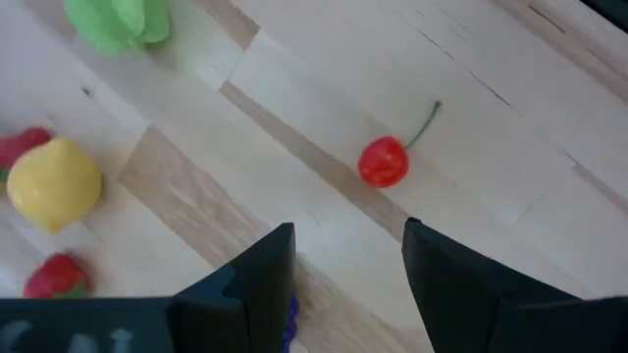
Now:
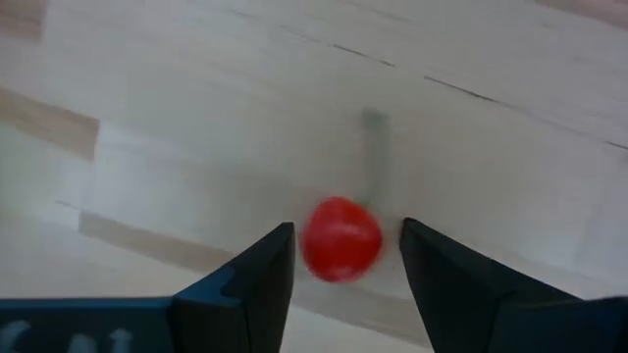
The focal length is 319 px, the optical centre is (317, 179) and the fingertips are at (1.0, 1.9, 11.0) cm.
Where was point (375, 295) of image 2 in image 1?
[390, 202]
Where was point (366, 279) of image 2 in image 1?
[388, 189]
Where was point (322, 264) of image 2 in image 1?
[367, 173]
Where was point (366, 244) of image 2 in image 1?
[396, 169]
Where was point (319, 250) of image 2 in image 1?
[368, 164]
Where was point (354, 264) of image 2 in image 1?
[385, 178]
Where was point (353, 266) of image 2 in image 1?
[384, 179]
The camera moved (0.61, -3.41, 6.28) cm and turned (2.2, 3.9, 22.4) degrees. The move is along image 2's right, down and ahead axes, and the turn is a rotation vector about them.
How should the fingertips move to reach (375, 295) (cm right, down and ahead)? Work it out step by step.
In image 1: (390, 202)
Lens distortion: small
With the camera's turn undone = (390, 202) rotated by (-2.2, -3.9, -22.4) degrees = (374, 189)
Shift in y = 189 - 295 = -106 px
Pixels from centre = 189 - 179 = 10 px
Depth = (focal length * move down - pixels from centre * move ahead) / shift = (319 * (-3.41) - 10 * 6.28) / (-106) = (-1087.79 - 62.8) / (-106) = -1150.59 / (-106) = 10.9 cm
Right of the camera = (x - centre x) * depth / focal length = (375 - 317) * 10.9 / 319 = 2.0 cm
Down from the camera = (y - centre y) * depth / focal length = (295 - 179) * 10.9 / 319 = 4.0 cm
From the fingertips = (right, down, depth) - fingertips = (2.0, 4.0, 10.9) - (1.0, 1.9, 11.0) = (1.0, 2.1, -0.1) cm
Would the fingertips close on that exact spot? no
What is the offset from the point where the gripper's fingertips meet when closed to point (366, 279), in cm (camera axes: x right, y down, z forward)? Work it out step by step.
In image 1: (388, 189)
Lens distortion: small
With the camera's turn undone = (388, 189) rotated by (-2.2, -3.9, -22.4) degrees = (367, 177)
Shift in y = 177 - 279 = -102 px
Pixels from centre = 177 - 179 = -2 px
Depth = (focal length * move down - pixels from centre * move ahead) / shift = (319 * (-3.41) - (-2) * 6.28) / (-102) = (-1087.79 - (-12.56)) / (-102) = -1075.23 / (-102) = 10.5 cm
Right of the camera = (x - centre x) * depth / focal length = (366 - 317) * 10.5 / 319 = 1.6 cm
Down from the camera = (y - centre y) * depth / focal length = (279 - 179) * 10.5 / 319 = 3.3 cm
From the fingertips = (right, down, depth) - fingertips = (1.6, 3.3, 10.5) - (1.0, 1.9, 11.0) = (0.6, 1.4, -0.5) cm
Would the fingertips close on that exact spot? maybe
